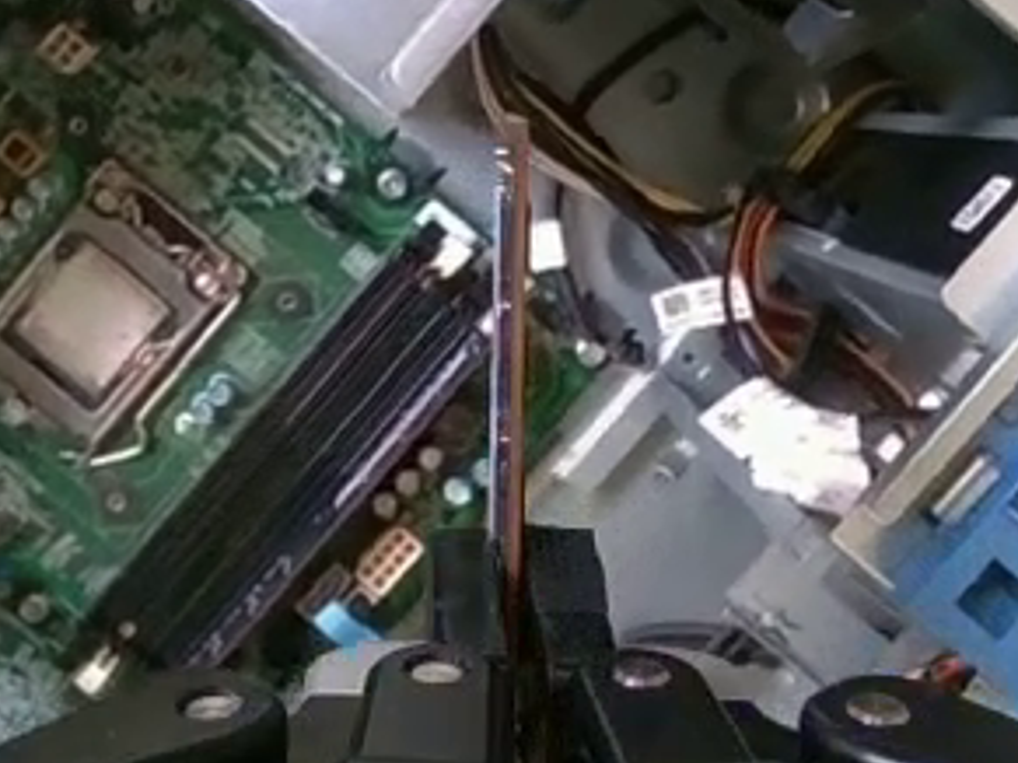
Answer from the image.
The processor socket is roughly 0.07 meters across.
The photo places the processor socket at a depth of 0.38 meters.
